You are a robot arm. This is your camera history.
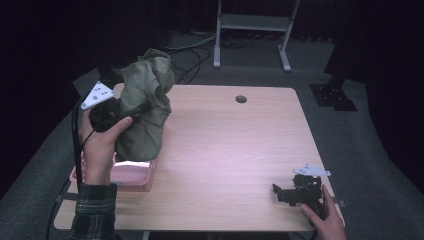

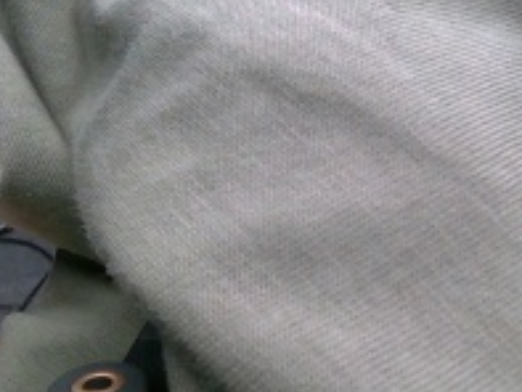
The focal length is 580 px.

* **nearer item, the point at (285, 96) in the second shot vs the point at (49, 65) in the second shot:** The point at (285, 96) in the second shot.
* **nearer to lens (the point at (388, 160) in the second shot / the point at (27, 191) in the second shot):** The point at (388, 160) in the second shot.
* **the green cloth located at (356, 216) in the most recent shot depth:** 0.059 metres.
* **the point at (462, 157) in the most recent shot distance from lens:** 0.059 metres.
